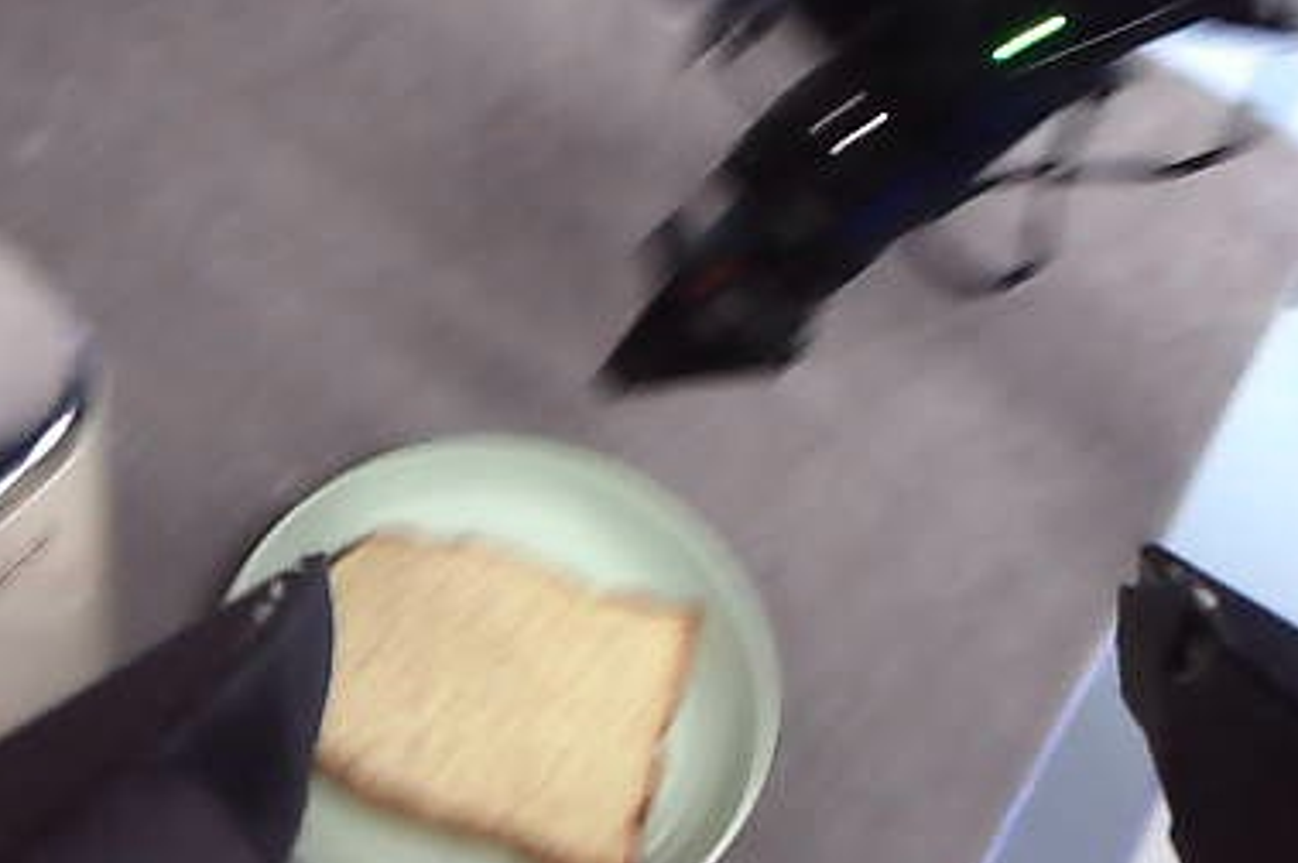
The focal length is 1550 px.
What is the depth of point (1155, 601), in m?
0.116
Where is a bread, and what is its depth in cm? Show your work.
Location: (505, 696)
Opposite edges: (451, 827), (537, 563)
Size in the image = √((537 − 451)² + (827 − 563)²) = 278 px
Actual size ≈ 10.3 cm
Distance = focal length × actual size / size in the image = 1550 × 10.3 / 278 = 57.4 cm
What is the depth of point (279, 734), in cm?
10.5
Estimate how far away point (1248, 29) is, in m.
0.425
